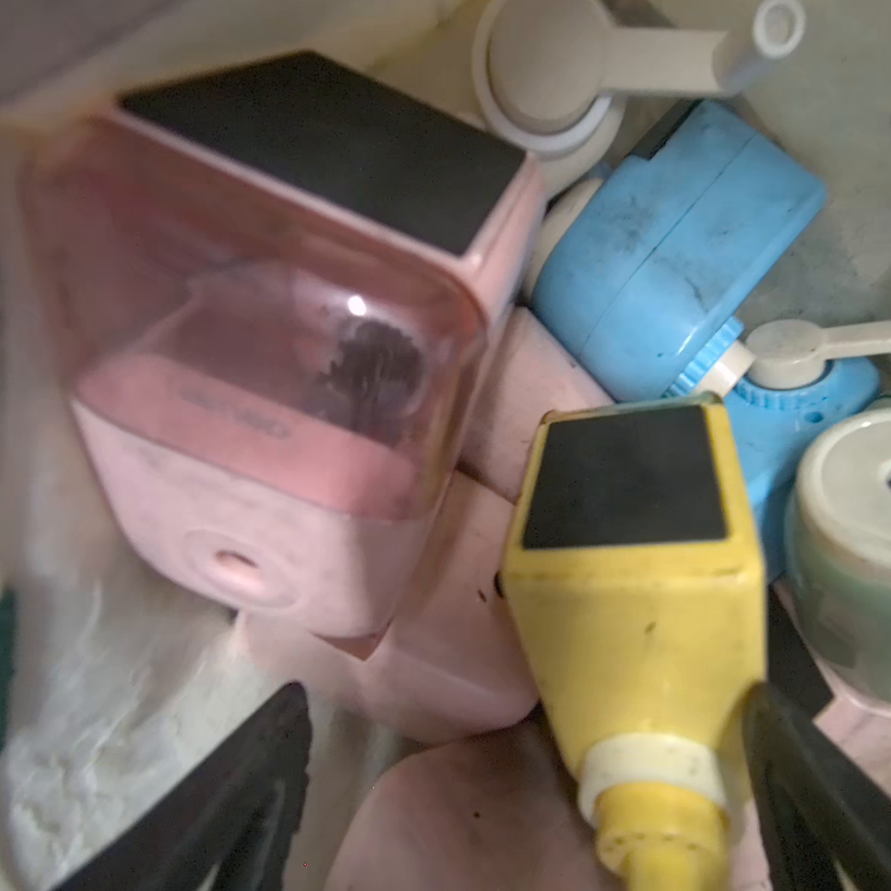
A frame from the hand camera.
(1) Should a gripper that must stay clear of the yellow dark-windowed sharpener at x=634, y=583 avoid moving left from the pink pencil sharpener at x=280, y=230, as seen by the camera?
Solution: no
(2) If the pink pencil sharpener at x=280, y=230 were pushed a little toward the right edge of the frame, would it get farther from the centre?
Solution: no
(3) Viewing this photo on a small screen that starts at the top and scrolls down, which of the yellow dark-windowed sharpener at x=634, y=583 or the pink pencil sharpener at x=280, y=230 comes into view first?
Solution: the pink pencil sharpener
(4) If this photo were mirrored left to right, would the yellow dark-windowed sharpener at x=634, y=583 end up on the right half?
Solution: no
